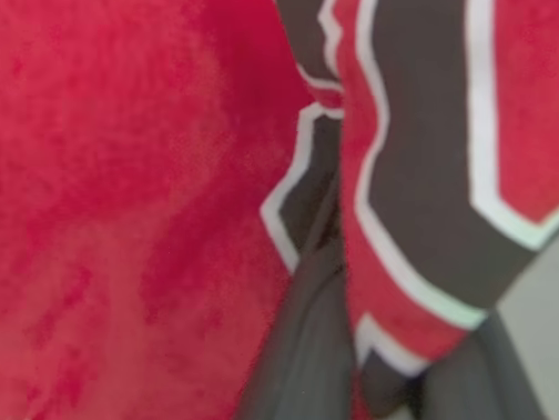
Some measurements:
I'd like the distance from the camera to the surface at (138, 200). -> 135 millimetres
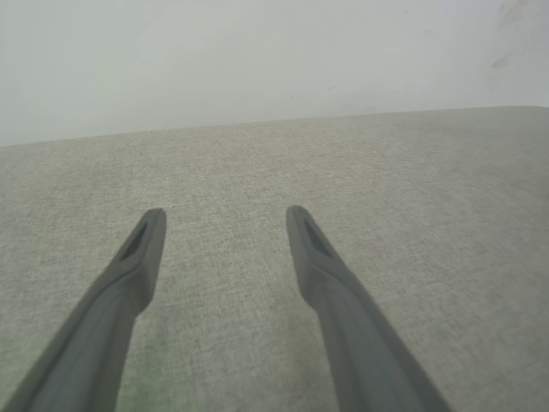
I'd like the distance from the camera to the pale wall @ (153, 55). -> 400 millimetres
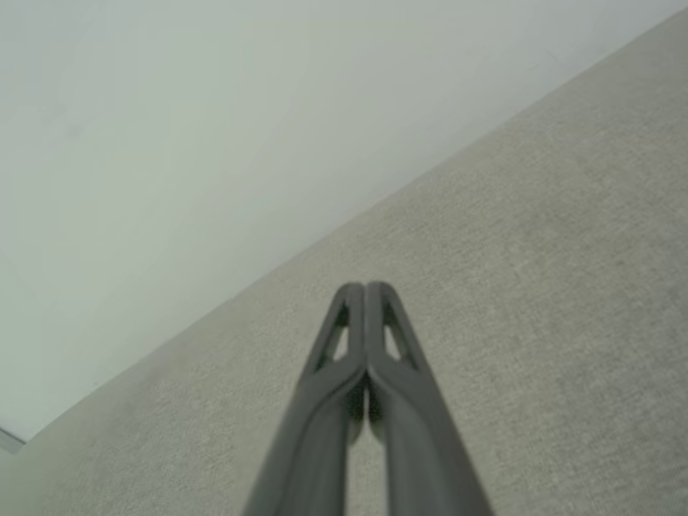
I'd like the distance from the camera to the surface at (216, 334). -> 481 millimetres
